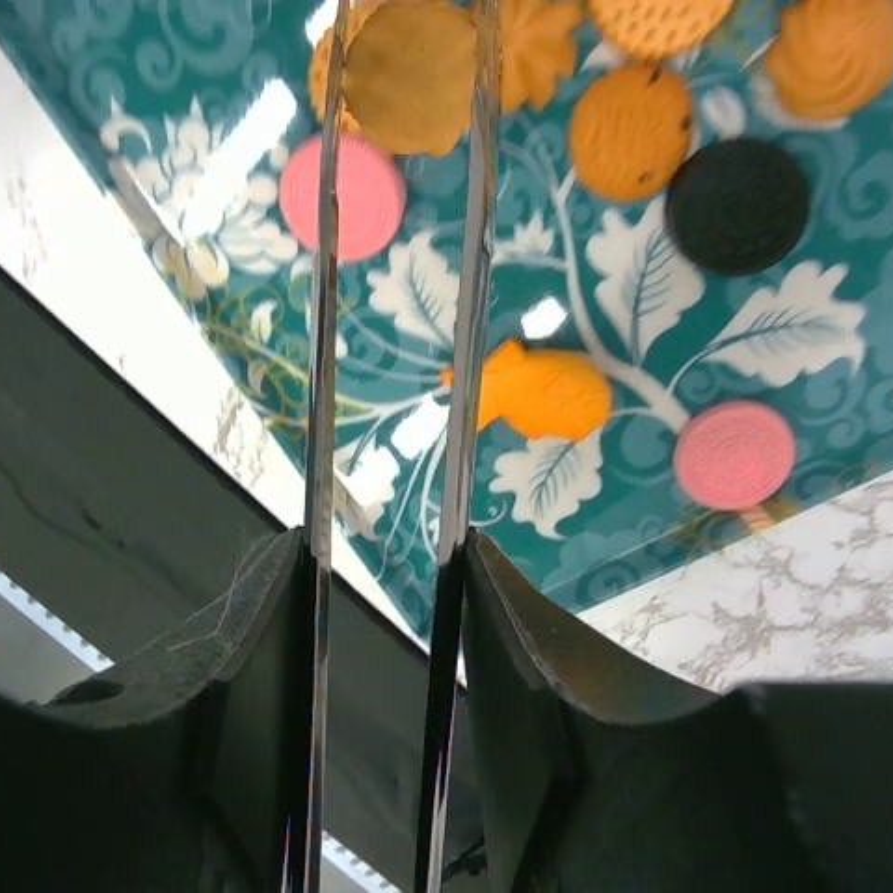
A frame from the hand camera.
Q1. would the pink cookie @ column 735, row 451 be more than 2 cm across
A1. yes

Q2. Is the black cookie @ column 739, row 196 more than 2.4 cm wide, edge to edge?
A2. yes

